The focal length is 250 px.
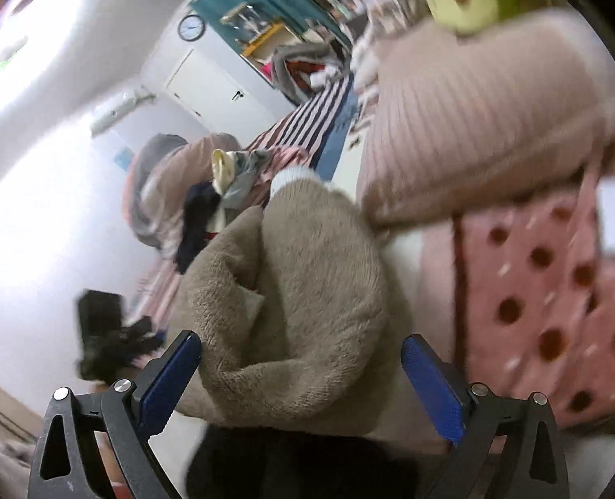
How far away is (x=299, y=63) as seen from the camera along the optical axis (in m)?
1.596

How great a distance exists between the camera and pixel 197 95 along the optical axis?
9.396 feet

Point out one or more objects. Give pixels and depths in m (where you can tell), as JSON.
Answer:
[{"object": "fuzzy taupe knit sweater", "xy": [301, 312]}, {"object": "ribbed pink pillow", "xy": [488, 141], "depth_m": 0.129}]

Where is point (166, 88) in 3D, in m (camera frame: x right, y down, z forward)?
(-2.070, -2.477, 2.746)

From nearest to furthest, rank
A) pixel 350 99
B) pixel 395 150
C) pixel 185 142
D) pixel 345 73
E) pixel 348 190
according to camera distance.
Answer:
1. pixel 395 150
2. pixel 348 190
3. pixel 350 99
4. pixel 185 142
5. pixel 345 73

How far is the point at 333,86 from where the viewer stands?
107.8 centimetres

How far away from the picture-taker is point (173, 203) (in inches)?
35.74

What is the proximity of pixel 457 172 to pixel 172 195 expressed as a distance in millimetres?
999

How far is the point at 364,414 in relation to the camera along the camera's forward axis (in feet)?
0.467

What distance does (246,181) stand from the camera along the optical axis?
0.574 m

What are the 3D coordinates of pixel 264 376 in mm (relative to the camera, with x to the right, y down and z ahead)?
(-21, 63, 111)

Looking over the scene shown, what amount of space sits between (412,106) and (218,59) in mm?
3457

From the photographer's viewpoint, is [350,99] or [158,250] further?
[158,250]

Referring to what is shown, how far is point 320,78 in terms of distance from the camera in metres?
1.655

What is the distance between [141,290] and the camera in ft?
3.476

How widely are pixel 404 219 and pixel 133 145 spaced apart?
3.360 meters

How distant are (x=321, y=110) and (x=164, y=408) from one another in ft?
3.271
